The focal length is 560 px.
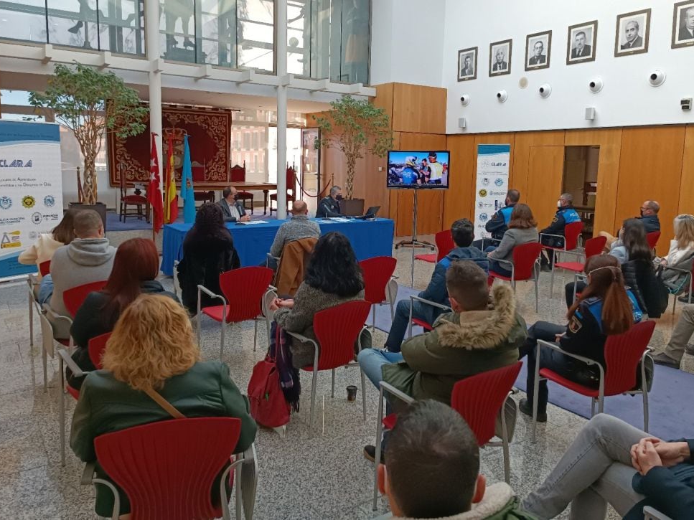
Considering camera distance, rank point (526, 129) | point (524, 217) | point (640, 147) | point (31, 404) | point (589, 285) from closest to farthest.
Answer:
1. point (589, 285)
2. point (31, 404)
3. point (524, 217)
4. point (640, 147)
5. point (526, 129)

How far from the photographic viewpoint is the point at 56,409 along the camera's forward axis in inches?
142

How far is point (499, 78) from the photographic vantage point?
37.4 ft

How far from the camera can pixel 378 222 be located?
27.6ft

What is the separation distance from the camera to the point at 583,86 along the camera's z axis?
32.6ft

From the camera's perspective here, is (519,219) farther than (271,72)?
No

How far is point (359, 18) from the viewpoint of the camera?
12.8 m

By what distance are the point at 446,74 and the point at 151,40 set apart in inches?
251

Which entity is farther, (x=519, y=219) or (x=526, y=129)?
(x=526, y=129)

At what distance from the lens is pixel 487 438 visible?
8.11 ft

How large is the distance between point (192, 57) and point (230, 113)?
497 cm

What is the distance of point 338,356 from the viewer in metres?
3.32

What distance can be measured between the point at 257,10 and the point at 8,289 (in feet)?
25.5

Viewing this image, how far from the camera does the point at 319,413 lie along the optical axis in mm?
3604

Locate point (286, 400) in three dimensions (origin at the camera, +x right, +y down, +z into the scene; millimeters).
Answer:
(-364, 850, 3395)

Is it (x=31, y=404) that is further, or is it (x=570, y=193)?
(x=570, y=193)

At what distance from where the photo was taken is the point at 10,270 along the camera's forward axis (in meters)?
7.01

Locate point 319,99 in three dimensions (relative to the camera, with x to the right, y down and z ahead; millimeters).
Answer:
(-610, -3517, 12282)

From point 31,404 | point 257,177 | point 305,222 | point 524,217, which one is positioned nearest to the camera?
point 31,404

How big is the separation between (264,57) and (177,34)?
1831 mm

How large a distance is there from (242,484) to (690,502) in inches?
59.4

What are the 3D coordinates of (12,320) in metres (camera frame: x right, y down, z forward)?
(-3.25, 0.59, 5.49)

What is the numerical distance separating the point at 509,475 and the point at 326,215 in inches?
268
